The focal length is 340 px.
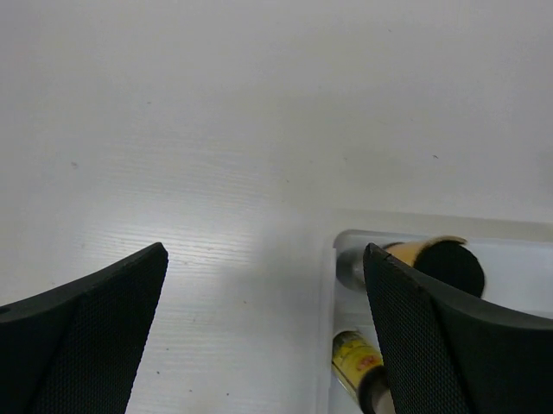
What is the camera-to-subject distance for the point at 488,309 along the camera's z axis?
0.256 ft

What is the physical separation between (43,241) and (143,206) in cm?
10.0

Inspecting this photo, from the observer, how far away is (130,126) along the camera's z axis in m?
0.344

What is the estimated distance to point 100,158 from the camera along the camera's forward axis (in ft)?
1.109

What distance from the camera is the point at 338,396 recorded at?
1.026ft

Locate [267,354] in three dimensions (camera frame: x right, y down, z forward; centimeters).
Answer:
(-0.9, 13.7, 31.9)

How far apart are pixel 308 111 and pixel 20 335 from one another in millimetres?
328

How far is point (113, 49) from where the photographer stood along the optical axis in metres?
0.356

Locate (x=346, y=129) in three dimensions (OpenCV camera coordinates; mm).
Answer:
(74, -84, 354)

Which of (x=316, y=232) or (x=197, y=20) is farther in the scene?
(x=197, y=20)

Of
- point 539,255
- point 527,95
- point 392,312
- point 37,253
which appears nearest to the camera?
point 392,312

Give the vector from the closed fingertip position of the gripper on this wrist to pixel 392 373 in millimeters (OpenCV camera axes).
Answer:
(44, 36, -41)

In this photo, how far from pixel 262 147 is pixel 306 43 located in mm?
128

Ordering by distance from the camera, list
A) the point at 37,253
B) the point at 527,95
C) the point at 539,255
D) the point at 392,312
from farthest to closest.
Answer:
the point at 527,95 → the point at 539,255 → the point at 37,253 → the point at 392,312

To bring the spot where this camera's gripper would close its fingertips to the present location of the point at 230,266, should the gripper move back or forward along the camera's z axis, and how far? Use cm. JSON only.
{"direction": "forward", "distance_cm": 18.0}

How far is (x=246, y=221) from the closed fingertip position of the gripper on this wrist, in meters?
0.188

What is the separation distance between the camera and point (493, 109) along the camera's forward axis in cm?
36.5

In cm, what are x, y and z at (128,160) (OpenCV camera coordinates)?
(-14.9, -5.0, 33.9)

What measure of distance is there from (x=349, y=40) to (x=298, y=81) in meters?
0.075

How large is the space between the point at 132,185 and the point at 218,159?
8.9 centimetres

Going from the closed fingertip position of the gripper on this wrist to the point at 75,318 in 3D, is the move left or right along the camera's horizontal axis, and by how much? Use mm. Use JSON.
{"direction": "left", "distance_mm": 43}

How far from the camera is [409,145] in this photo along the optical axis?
35.5 cm

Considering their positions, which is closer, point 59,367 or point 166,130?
point 59,367

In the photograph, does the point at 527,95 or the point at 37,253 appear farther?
the point at 527,95

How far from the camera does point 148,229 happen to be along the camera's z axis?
0.330m

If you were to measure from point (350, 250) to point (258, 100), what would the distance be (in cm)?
18.0

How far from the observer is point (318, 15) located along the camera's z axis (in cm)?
37.2
